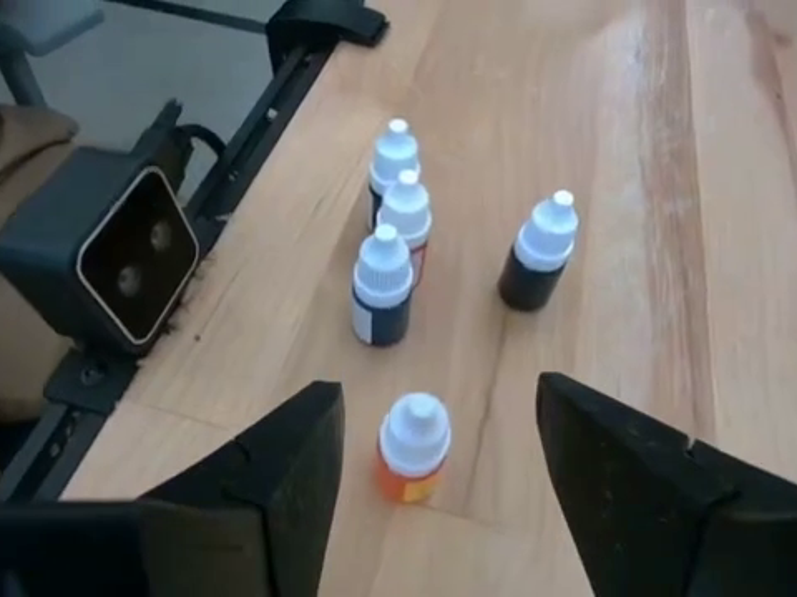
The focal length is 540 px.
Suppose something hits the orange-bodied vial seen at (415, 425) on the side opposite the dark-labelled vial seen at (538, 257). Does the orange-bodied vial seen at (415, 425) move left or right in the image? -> right
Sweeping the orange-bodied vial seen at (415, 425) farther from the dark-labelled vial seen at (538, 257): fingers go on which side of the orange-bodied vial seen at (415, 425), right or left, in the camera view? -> right
